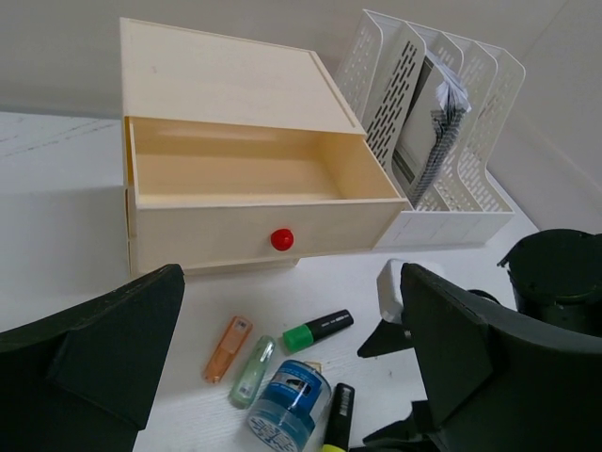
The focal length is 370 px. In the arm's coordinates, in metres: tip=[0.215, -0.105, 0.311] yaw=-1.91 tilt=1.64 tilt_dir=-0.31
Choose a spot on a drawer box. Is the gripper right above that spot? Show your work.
Drawer box: at (245, 179)
Going straight down, the gripper lands at: (203, 449)
Offset right in the picture ≈ -0.015 m (measured parallel to the ground, though from here the point appears right of the landing spot)
Offset up in the picture ≈ 0.209 m
Picture right, in the arm's axes = (cos(yaw), sin(yaw)) = (cos(-1.91), sin(-1.91)) = (-0.333, -0.943)
Picture up, in the arm's axes = (-sin(yaw), cos(yaw)) = (0.943, -0.333)
Move = offset right × picture right + offset up × picture up = -0.015 × (-0.333, -0.943) + 0.209 × (0.943, -0.333) = (0.202, -0.055) m
Target = tip + move = (0.215, -0.105) + (0.202, -0.055) = (0.417, -0.160) m
Length of the move = √(0.202² + (-0.055)²) = 0.209 m
Lined up (within 0.02 m)? 0.209 ≥ 0.02, so no
